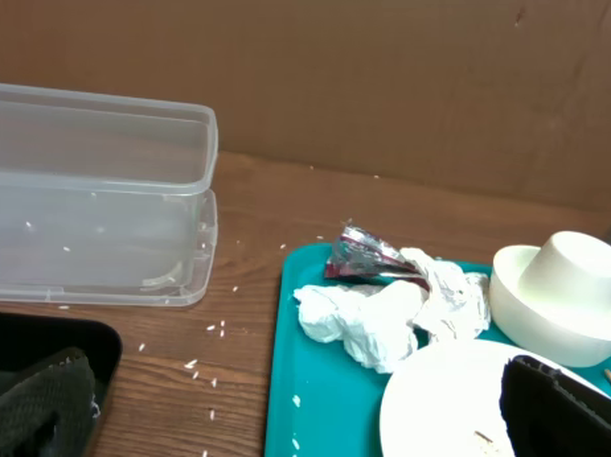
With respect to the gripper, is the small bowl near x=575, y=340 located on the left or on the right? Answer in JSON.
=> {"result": "right"}
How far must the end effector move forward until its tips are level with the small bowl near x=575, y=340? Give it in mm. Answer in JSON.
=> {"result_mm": 172}
